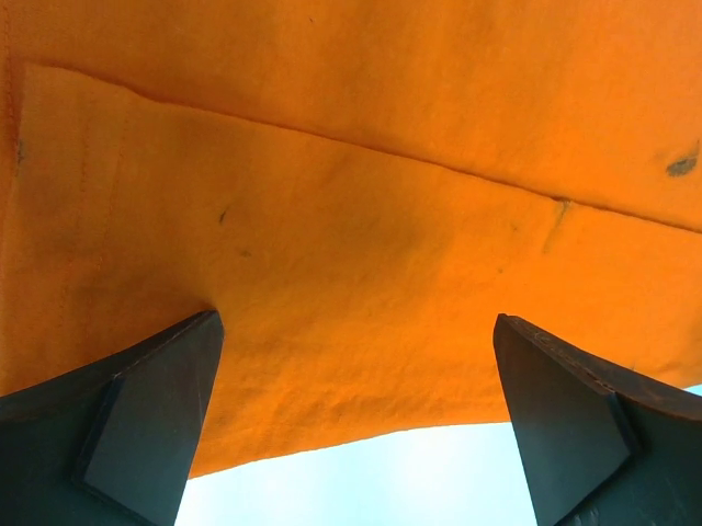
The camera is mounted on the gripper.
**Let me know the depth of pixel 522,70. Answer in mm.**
Somewhere near 162 mm.

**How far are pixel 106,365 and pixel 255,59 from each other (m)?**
~0.083 m

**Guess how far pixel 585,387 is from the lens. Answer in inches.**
Approximately 3.4 in.

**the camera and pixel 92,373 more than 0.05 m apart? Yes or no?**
yes

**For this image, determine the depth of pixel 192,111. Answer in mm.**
122 mm.

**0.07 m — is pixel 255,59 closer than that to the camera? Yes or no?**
no

